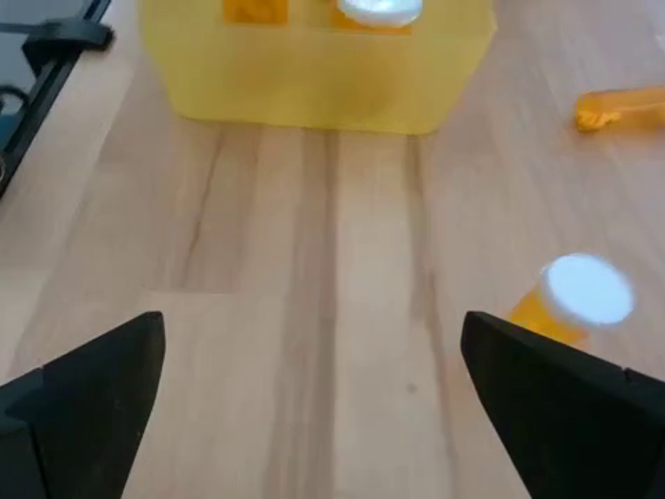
Input: Horizontal centring check: should the bottle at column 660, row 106 move left or right, with the camera held still?
Output: Left.
Input: Is the white cap at column 586, row 289 farther than 5 cm from the gripper's fingertips by straight-line distance?
Output: Yes.
Input: camera-relative depth of the white cap at column 586, row 289 versus the bottle: farther or closer?
Output: Closer.
Input: Looking at the photo, should the gripper move up or down to increase its distance from the bottle?
Output: Down.
